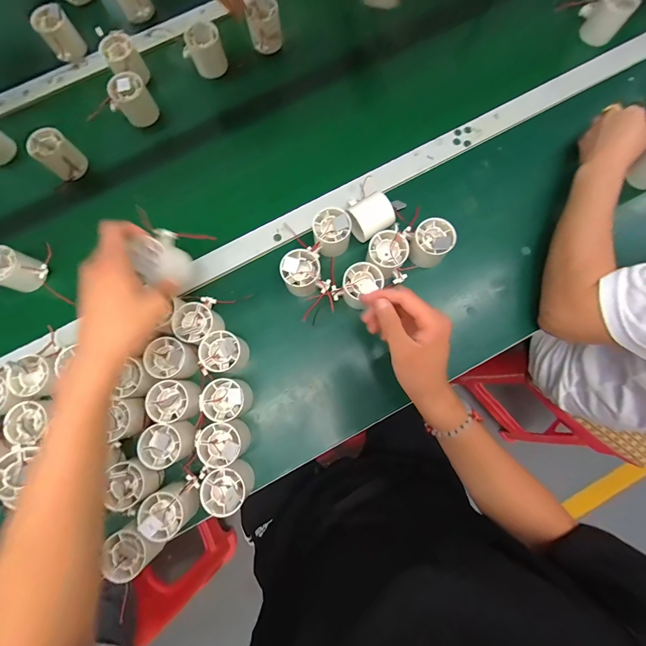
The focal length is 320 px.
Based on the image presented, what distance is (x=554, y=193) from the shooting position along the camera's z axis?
0.478 meters

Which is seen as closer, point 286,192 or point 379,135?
point 379,135

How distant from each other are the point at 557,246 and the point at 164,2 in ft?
3.153

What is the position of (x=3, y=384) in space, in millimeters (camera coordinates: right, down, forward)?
(-410, 79, 412)

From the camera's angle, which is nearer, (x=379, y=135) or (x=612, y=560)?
(x=612, y=560)

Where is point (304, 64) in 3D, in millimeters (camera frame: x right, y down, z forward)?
(-48, -660, 817)

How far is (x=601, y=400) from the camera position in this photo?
0.538 metres

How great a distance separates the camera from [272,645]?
0.952 feet

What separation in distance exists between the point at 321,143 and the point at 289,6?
292mm

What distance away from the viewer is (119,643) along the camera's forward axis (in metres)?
0.578

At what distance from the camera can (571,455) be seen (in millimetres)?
1049

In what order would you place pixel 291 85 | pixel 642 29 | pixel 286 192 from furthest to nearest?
pixel 286 192 > pixel 291 85 > pixel 642 29

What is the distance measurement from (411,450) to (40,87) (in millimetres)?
885

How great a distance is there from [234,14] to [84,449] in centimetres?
64.4

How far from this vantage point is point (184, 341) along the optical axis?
0.426 meters

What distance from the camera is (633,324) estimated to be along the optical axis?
1.148 ft

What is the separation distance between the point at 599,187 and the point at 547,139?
108 mm

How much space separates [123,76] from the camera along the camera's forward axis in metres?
0.502

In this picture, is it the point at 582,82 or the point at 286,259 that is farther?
the point at 582,82

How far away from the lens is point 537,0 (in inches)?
26.16

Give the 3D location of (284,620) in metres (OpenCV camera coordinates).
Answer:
(-0.038, 0.292, 0.315)

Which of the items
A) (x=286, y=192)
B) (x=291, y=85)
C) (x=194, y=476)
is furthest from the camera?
(x=286, y=192)

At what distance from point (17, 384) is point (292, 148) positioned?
84.9 cm
